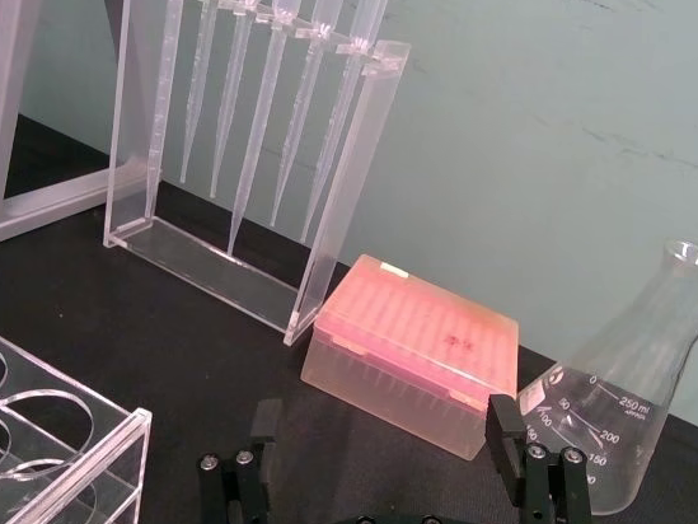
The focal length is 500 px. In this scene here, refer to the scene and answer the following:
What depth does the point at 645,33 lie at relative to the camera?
54.2 centimetres

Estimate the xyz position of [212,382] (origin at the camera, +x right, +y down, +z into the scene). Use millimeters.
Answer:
(-75, 67, 278)

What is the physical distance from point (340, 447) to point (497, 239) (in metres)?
0.487

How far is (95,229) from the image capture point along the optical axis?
1.192ft

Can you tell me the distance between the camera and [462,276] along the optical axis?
0.730 m

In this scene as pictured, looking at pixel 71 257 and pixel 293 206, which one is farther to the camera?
pixel 293 206

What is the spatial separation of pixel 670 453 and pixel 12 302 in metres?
0.433

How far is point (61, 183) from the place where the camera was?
37.3 cm

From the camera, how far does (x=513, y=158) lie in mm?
638

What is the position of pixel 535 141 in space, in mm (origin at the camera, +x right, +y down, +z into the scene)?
(233, -150, 621)

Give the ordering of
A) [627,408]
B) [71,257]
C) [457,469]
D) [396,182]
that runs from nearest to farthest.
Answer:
[627,408] < [457,469] < [71,257] < [396,182]

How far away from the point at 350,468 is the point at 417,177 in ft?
1.614

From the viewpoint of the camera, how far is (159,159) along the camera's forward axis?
334 mm

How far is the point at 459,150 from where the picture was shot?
0.655m

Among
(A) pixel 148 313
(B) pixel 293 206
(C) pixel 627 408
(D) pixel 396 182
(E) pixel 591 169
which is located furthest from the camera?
(B) pixel 293 206

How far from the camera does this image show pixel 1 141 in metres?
0.292

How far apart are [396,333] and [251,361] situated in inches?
3.51

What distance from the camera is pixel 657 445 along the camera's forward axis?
349 millimetres

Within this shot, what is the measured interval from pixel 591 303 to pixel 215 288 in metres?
0.549

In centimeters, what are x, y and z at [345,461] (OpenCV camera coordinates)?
(-0.2, 10.4, 26.1)

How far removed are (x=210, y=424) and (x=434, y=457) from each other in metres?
0.125

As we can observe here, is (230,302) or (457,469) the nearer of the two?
(457,469)

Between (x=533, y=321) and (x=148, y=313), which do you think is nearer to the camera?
(x=148, y=313)
